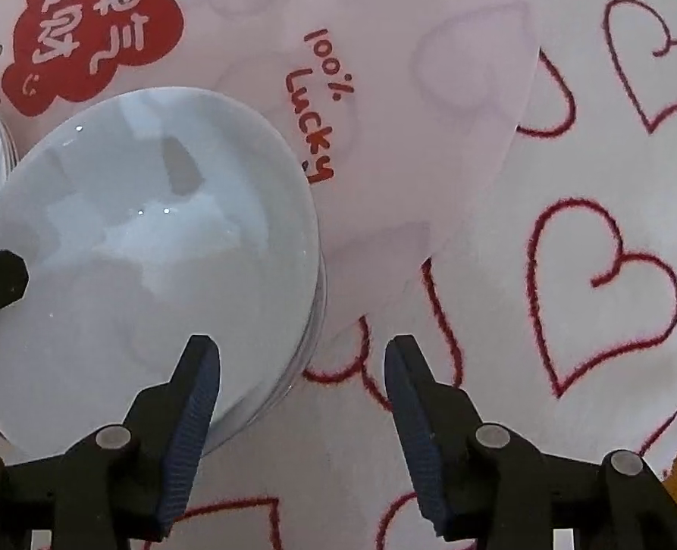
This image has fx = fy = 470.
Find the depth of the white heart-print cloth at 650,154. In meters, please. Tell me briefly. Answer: The camera sees the white heart-print cloth at 650,154 at a depth of 0.204 m.
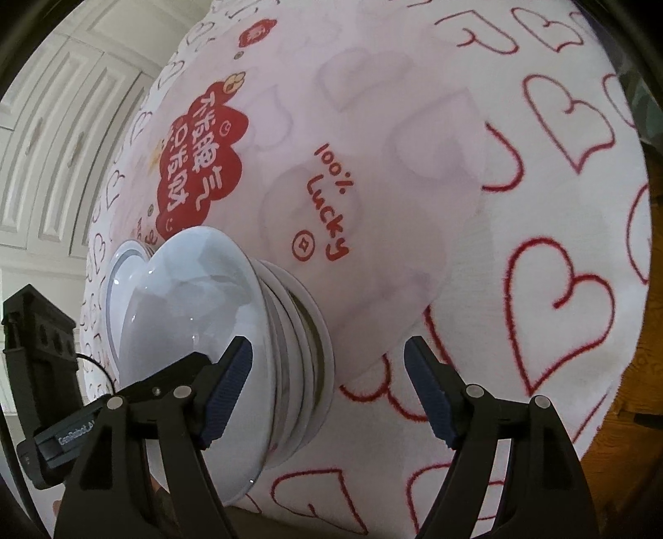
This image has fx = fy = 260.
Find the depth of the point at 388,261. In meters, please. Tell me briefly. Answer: The camera sees the point at 388,261 at a depth of 0.153 m.
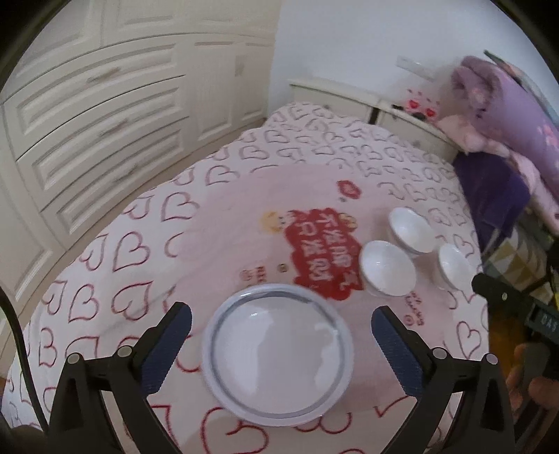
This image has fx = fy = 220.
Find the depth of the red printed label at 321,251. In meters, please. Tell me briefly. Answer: The camera sees the red printed label at 321,251 at a depth of 0.433 m.
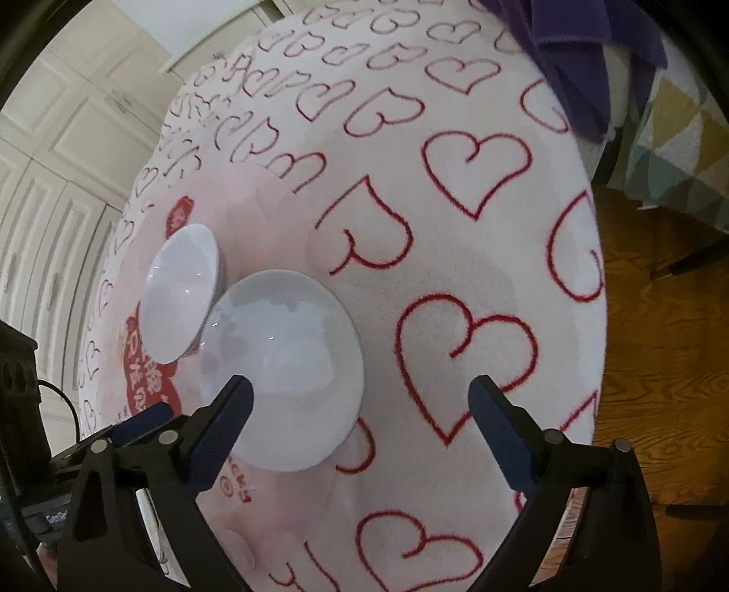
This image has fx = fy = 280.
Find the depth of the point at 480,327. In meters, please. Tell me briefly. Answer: The camera sees the point at 480,327 at a depth of 0.161 m.
